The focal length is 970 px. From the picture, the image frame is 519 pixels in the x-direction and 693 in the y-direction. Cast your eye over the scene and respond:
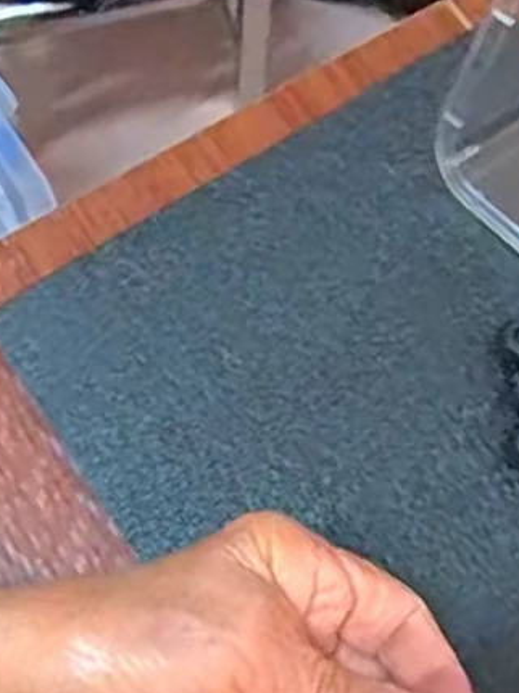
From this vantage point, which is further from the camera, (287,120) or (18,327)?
(287,120)

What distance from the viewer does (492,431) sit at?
1.100ft

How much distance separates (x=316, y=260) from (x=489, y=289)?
6.3 centimetres

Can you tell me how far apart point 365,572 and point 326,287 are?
12.5 centimetres

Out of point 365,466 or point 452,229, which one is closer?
point 365,466

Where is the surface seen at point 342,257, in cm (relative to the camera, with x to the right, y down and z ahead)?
(3.0, -3.2, 36.2)

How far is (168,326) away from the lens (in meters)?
0.348

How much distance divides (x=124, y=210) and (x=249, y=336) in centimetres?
7.7

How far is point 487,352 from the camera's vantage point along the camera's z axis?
0.344 meters

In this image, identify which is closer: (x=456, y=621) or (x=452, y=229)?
(x=456, y=621)

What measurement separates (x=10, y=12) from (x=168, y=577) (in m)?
0.689

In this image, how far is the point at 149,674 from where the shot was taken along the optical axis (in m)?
0.229

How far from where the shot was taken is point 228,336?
34.7 centimetres

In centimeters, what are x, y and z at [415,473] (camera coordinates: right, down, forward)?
(5.3, 4.4, 33.1)

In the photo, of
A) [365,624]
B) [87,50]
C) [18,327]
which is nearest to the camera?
[365,624]

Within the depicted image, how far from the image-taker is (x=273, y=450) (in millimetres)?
331

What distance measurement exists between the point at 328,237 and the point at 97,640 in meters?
0.186

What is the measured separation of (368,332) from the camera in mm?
350

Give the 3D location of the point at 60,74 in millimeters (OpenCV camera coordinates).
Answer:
(-224, -302, 1110)

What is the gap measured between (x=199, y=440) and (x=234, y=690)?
0.114m

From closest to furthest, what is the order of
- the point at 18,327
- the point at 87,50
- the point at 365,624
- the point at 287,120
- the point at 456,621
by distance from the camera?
1. the point at 365,624
2. the point at 456,621
3. the point at 18,327
4. the point at 287,120
5. the point at 87,50

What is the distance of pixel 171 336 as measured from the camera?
34.6cm

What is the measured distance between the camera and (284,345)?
0.347 m
